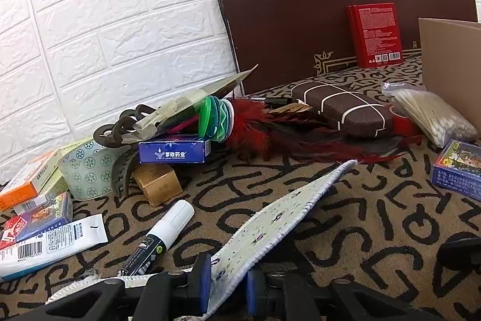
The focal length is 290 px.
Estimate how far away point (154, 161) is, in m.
0.21
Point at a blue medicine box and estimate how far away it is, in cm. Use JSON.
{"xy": [174, 153], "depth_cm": 21.1}
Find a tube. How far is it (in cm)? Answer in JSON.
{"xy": [39, 249], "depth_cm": 18.8}
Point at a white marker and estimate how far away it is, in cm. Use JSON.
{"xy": [161, 237], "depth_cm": 17.8}
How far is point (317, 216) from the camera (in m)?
0.18
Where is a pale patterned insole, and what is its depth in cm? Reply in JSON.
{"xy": [270, 214], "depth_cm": 15.3}
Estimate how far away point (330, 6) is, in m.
0.40
